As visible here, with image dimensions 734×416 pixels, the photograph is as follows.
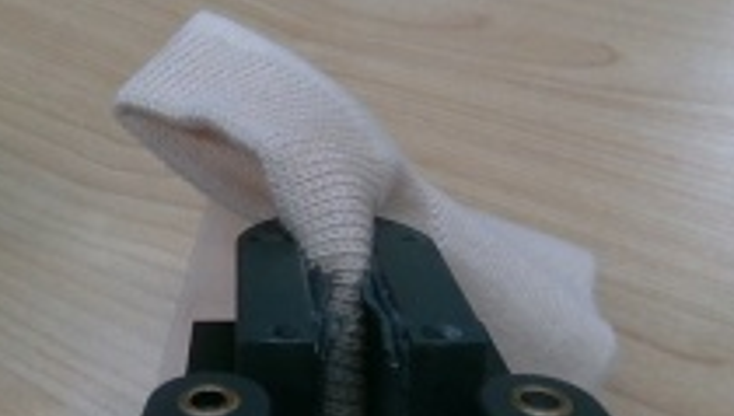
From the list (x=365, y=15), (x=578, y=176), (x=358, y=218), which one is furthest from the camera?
(x=365, y=15)

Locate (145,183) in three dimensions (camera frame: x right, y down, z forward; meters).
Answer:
(-0.065, -0.007, 0.214)

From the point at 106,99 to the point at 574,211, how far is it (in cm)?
14.6

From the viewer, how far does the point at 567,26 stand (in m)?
0.253

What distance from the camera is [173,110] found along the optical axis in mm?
110

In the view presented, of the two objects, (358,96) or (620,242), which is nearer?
(620,242)

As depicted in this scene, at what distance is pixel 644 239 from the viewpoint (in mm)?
198

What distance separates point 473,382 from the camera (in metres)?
0.075

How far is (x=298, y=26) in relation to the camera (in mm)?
259

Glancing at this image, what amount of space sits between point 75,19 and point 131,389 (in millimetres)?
156

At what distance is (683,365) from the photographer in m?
0.175

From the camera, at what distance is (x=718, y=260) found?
19.4 cm

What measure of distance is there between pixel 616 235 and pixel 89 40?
18.3 cm

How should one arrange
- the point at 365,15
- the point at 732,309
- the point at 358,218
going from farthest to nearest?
the point at 365,15
the point at 732,309
the point at 358,218

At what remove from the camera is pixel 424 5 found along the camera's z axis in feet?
0.865

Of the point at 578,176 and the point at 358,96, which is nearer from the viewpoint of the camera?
the point at 578,176

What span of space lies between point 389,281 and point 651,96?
0.553ft

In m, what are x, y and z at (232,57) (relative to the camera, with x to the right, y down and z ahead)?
(-0.020, -0.023, 0.114)

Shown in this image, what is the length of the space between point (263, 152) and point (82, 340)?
0.345ft

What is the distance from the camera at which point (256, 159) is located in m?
0.106

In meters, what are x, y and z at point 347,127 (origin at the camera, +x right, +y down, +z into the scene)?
(-0.003, -0.011, 0.107)

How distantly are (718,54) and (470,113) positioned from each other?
7.7cm

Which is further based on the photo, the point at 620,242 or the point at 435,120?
the point at 435,120
